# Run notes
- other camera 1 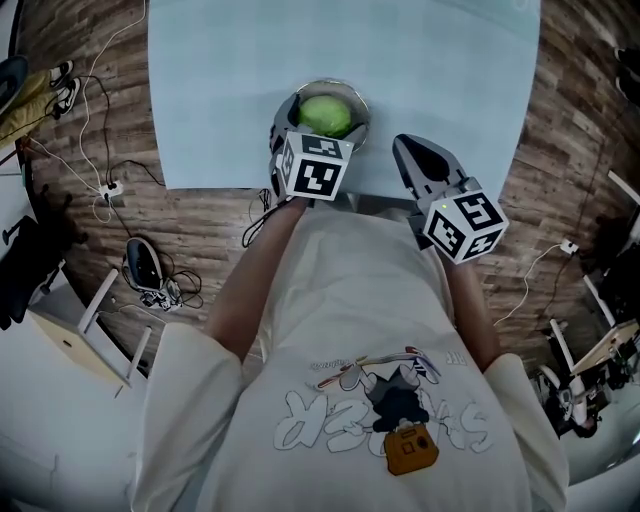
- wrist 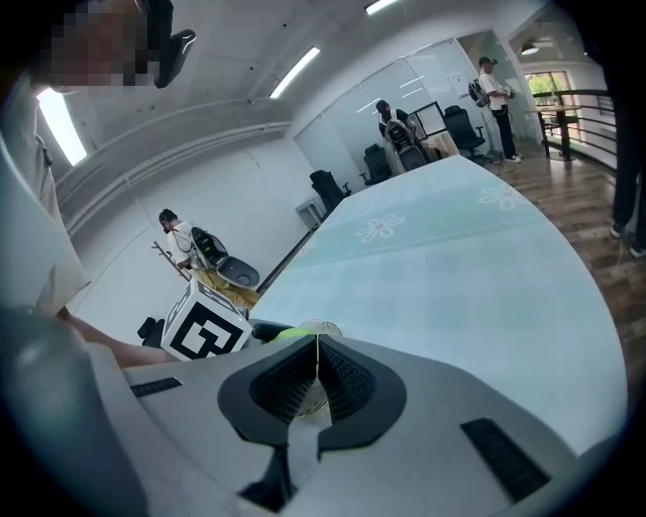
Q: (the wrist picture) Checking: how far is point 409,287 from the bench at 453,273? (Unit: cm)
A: 7.6
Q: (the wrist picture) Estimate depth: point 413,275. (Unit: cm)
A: 24.7
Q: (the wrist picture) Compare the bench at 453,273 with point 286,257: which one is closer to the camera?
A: bench at 453,273
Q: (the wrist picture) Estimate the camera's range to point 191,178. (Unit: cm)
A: 209.8
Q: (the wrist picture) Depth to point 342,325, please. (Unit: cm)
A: 25.5
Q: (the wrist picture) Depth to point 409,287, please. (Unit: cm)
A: 23.3
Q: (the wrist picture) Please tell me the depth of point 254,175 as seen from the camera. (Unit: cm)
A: 293.4
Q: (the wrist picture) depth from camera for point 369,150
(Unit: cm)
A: 293.2
